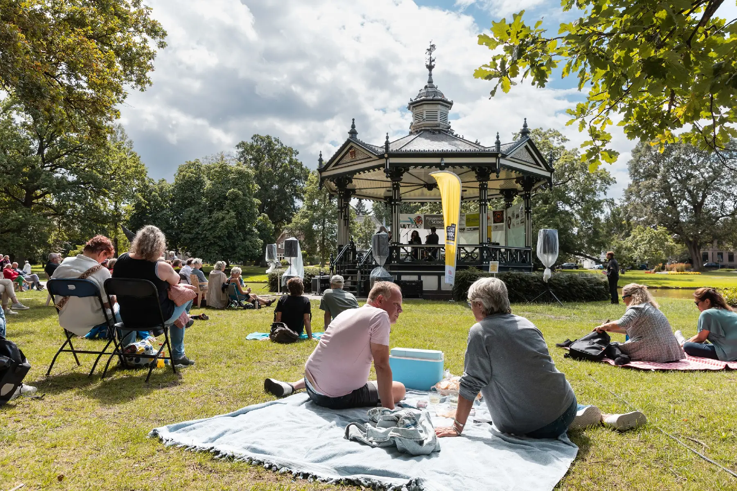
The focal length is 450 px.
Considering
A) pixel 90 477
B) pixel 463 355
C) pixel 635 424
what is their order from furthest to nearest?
pixel 463 355, pixel 635 424, pixel 90 477

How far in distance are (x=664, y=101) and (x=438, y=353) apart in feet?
10.4

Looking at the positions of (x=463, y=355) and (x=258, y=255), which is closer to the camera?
(x=463, y=355)

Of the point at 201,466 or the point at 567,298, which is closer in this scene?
the point at 201,466

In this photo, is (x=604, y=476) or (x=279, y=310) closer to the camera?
(x=604, y=476)

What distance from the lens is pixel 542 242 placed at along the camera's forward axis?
15273 millimetres

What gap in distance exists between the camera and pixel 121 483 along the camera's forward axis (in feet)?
8.83

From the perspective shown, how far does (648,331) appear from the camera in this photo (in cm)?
612

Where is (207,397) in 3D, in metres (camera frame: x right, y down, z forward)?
(-1.62, 1.53, 4.52)

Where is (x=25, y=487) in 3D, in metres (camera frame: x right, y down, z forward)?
(-2.00, 1.42, 2.62)

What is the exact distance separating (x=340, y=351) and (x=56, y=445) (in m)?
2.14

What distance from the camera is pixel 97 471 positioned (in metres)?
2.84

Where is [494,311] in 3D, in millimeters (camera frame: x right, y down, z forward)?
(943, 499, 3363)

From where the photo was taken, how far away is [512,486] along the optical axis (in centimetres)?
266

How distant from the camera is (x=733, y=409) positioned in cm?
420

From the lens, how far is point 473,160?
702 inches

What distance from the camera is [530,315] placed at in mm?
12133

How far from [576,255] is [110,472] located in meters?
37.2

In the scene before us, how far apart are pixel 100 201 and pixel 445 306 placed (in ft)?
81.5

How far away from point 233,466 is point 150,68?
14.1 m

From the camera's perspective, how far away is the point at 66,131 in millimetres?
11547

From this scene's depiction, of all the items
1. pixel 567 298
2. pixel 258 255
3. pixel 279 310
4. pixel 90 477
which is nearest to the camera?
pixel 90 477

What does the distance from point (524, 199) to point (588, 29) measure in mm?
19033
